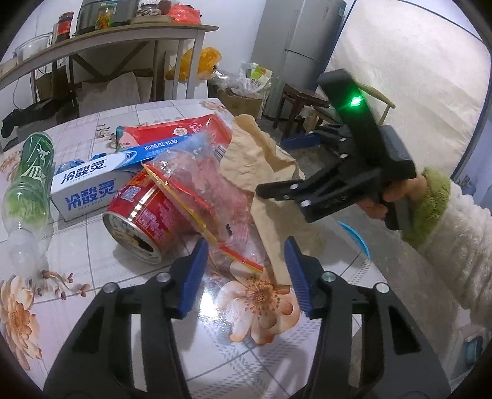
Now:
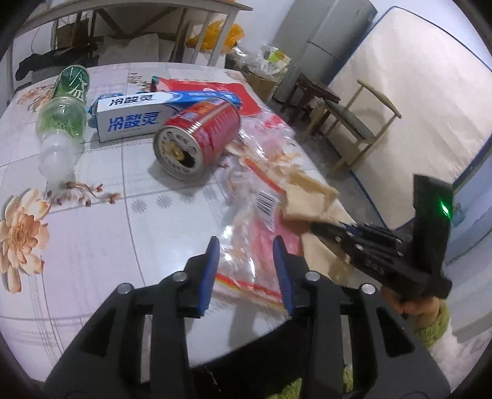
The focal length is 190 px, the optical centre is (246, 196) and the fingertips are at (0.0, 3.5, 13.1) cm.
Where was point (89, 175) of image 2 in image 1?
[60, 262]
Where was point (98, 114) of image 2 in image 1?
[52, 195]
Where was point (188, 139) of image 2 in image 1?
[132, 226]
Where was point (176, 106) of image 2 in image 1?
[131, 169]
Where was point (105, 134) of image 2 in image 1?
[67, 214]
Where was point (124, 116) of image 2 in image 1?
[79, 192]
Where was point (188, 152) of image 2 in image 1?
[140, 237]
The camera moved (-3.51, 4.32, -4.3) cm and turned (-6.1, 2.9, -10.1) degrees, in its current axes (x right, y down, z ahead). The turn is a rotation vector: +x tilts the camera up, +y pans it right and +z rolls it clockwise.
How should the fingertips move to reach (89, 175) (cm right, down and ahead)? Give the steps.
In image 1: (60, 262)
Lens distortion: too large to triangulate
Estimated depth ≈ 14.7 cm
Right of the camera ≈ -16.5 cm
Down from the camera ≈ -2.2 cm
From the fingertips = (right, down, depth) - fingertips = (-16.5, -2.2, 14.7) - (0.0, 3.5, 13.1) = (-16.5, -5.7, 1.6) cm
Would closing now pinch that exact spot? no
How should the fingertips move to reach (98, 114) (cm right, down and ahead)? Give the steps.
In image 1: (52, 195)
Lens distortion: too large to triangulate
Estimated depth ≈ 14.3 cm
Right of the camera ≈ -16.0 cm
Down from the camera ≈ -8.9 cm
From the fingertips = (right, down, depth) - fingertips = (-16.0, -8.9, 14.3) - (0.0, 3.5, 13.1) = (-16.0, -12.4, 1.2) cm
Would closing now pinch that exact spot? no
